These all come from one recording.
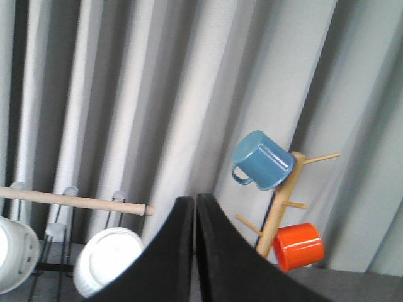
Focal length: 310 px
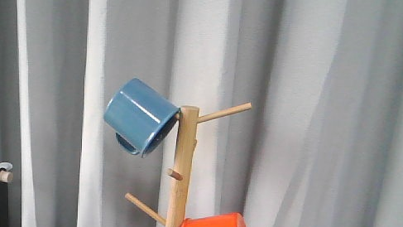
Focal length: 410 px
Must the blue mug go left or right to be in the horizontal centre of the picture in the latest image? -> right
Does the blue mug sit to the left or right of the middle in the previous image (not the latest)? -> right
